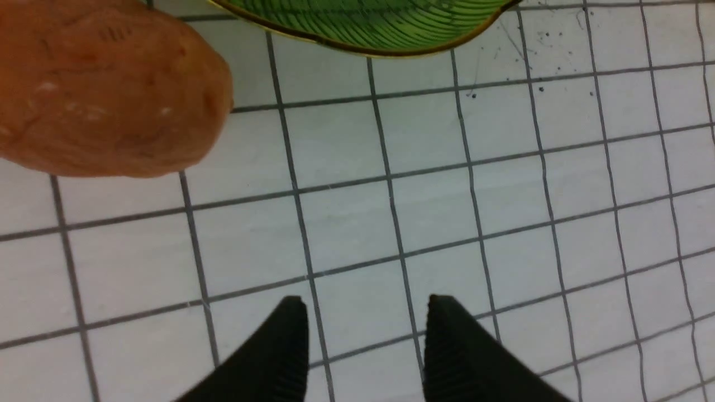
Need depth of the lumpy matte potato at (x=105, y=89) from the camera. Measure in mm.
151

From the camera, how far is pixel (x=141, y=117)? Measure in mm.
155

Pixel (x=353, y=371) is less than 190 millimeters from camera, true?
no

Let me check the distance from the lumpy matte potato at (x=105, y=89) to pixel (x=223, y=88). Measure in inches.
1.5

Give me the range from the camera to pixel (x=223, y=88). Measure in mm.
178

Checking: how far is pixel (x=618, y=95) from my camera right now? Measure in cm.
30.6

